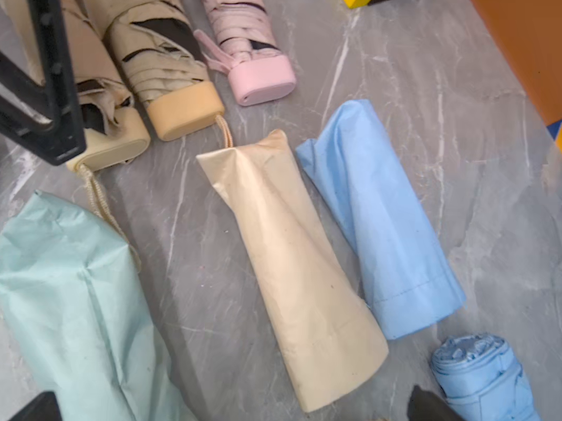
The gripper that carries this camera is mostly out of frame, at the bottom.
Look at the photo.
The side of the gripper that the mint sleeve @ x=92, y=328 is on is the left.
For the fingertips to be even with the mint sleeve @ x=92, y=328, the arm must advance 7.1 centimetres.
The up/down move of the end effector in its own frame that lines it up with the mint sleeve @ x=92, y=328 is 3.9 centimetres down.
